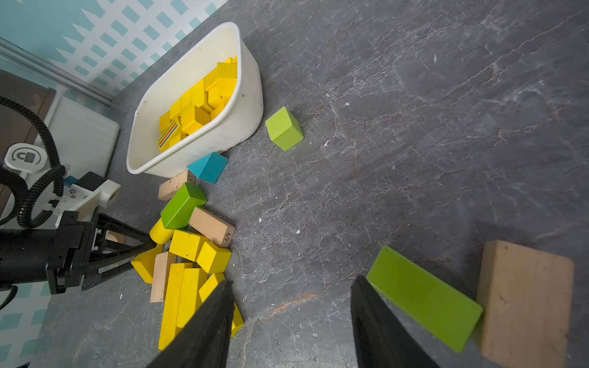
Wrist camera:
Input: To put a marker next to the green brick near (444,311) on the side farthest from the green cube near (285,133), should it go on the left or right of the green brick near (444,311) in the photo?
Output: right
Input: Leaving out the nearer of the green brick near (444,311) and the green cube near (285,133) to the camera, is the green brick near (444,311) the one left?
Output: no
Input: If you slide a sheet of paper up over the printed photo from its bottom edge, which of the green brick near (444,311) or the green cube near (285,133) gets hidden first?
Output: the green brick
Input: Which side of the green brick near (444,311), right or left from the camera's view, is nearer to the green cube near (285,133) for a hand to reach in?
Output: left
